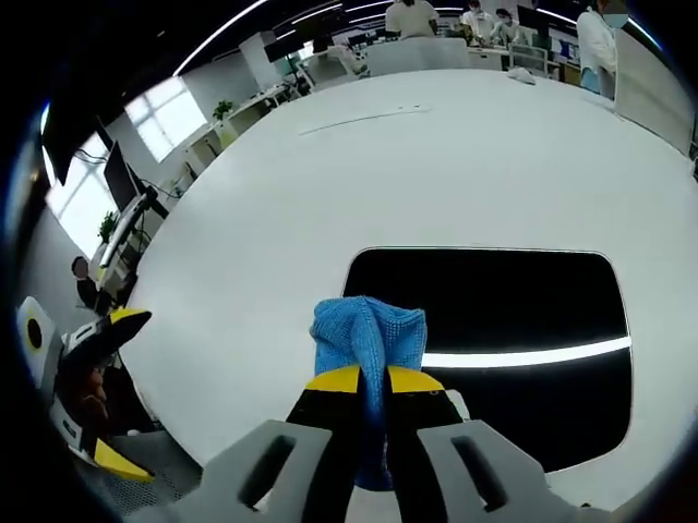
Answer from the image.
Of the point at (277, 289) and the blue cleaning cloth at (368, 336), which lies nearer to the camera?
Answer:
blue cleaning cloth at (368, 336)
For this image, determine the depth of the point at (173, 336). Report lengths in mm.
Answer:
209
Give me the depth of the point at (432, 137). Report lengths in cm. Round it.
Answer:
28
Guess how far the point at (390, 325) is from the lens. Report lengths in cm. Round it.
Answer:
12
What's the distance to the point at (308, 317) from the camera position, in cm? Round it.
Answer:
17
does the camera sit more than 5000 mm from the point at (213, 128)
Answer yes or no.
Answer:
No.
